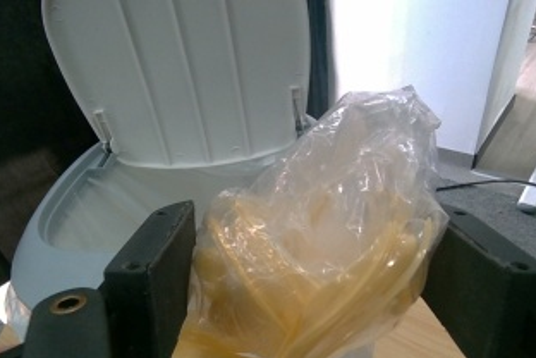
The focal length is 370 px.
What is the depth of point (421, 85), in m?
1.642
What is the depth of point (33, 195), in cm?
112.3
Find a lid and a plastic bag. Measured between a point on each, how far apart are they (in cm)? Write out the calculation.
Lid: pixel (184, 69), depth: about 25.4 cm
Plastic bag: pixel (316, 240), depth: about 8.5 cm
Difference in the image plane: about 12.3 cm
Depth difference = 25.4 - 8.5 = 16.9 cm
Straight-line distance = sqrt(difference in the image plane^2 + depth difference^2) = sqrt(12.3^2 + 16.9^2) = 20.9 cm
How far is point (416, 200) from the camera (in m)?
0.085
